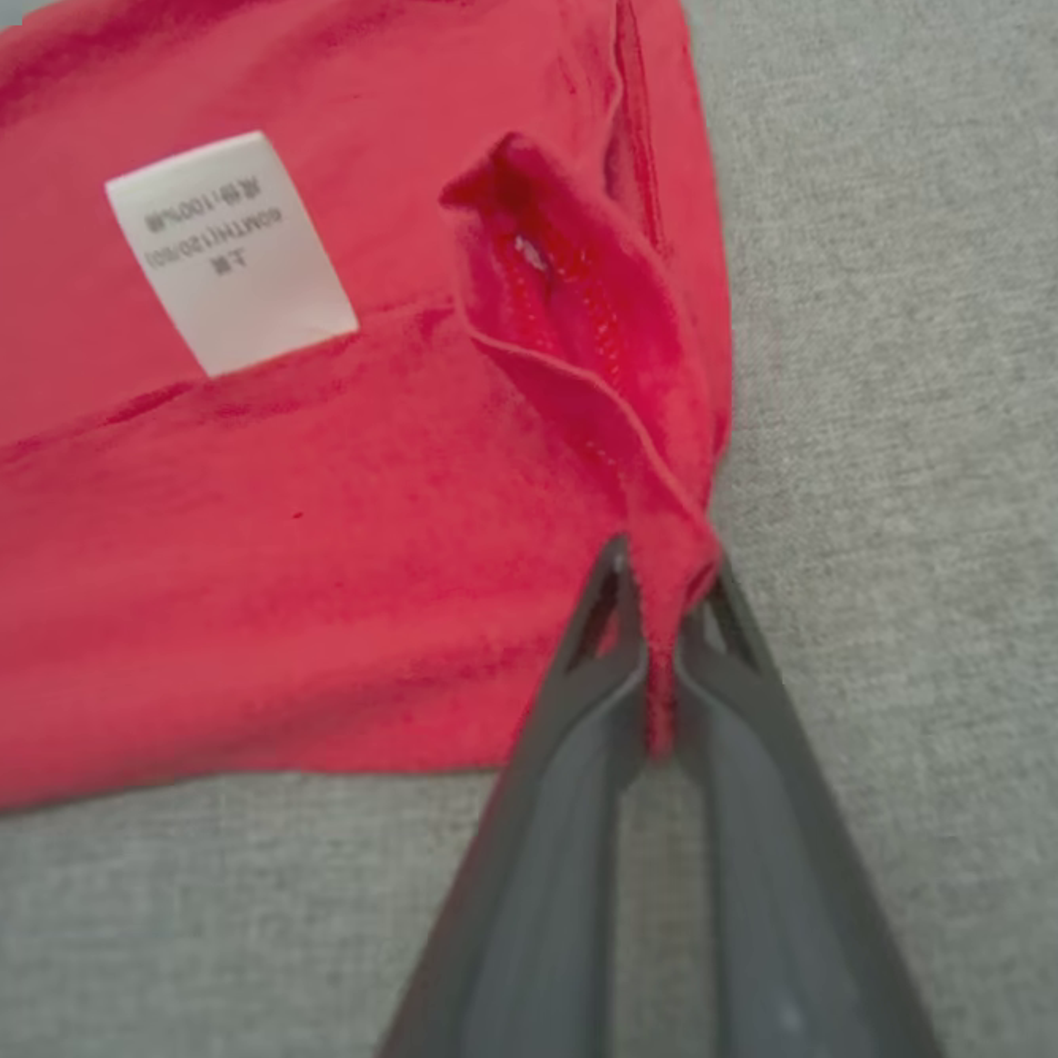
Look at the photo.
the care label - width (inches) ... 1.0
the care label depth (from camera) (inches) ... 4.7
